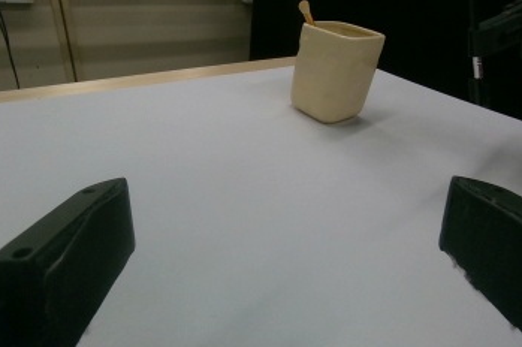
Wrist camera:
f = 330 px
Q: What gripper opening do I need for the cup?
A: Roughly 98 millimeters.
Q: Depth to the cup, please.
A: 380 millimeters.
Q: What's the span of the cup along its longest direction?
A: Looks like 139 millimeters.
